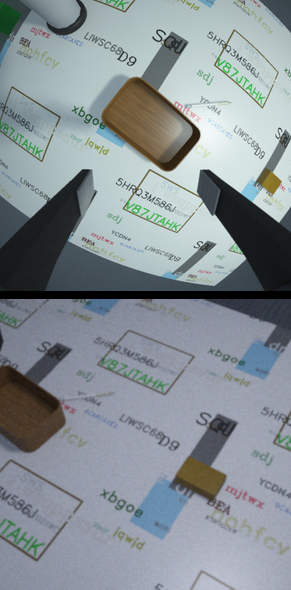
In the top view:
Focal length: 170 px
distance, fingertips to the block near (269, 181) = 39 centimetres
